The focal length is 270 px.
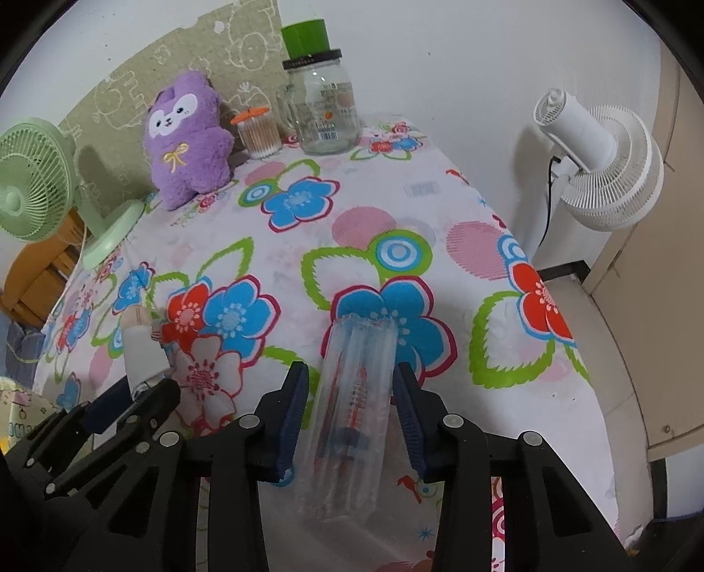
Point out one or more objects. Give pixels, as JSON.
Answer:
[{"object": "white fan", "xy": [603, 162]}]

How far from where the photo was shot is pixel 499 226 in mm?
202

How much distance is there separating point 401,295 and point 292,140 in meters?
0.353

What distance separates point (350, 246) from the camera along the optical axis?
212 mm

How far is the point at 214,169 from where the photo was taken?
1.002 feet

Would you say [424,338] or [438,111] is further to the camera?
[438,111]

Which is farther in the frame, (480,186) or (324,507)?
(480,186)

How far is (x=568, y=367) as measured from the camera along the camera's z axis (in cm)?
12.7

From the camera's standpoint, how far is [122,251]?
12.00 inches

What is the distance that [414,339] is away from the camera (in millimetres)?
159

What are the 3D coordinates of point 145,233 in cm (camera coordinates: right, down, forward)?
(-30.6, -10.1, 31.2)

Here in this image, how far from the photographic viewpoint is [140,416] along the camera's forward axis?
9.3 centimetres

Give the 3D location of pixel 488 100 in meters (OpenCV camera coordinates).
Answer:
(0.272, -0.394, 0.371)

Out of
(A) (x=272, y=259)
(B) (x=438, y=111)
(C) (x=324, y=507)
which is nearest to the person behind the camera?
(C) (x=324, y=507)

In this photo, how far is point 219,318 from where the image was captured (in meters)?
0.193

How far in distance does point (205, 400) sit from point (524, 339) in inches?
8.34

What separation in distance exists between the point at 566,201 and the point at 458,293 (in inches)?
17.62

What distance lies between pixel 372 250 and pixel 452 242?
64mm
